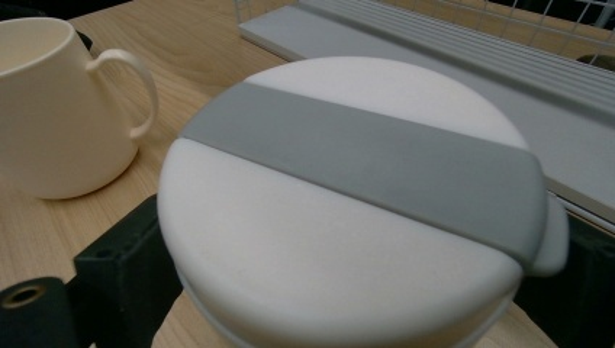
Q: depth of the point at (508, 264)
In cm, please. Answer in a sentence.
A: The point at (508, 264) is at a depth of 5.6 cm.
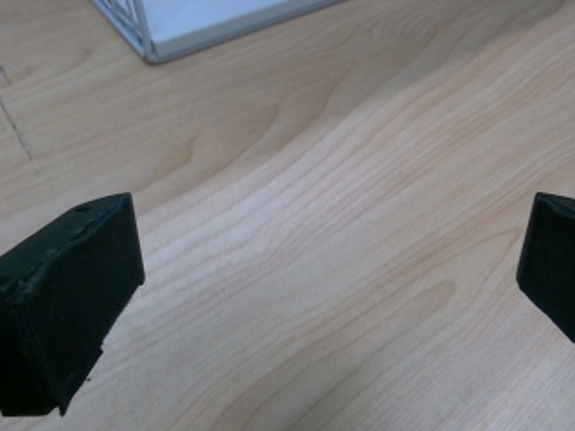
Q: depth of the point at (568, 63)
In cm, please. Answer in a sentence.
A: The point at (568, 63) is at a depth of 26.0 cm.
